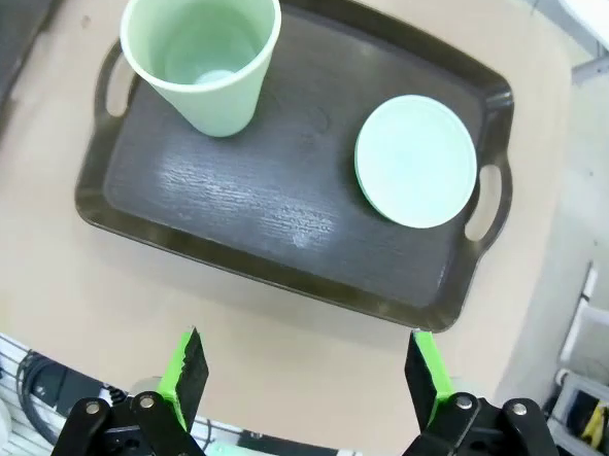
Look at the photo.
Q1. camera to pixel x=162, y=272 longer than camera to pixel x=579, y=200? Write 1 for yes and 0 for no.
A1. 0

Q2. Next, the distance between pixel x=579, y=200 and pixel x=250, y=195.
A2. 172.8 cm

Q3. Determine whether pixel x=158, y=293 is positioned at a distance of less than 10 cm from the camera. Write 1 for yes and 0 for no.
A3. 0

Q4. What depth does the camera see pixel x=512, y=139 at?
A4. 38.5 cm

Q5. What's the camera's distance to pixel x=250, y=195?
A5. 34.0 cm

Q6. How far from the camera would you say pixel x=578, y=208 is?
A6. 142.5 cm

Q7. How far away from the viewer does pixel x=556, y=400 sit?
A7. 144.3 cm

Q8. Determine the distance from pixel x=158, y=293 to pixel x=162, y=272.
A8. 2.2 cm

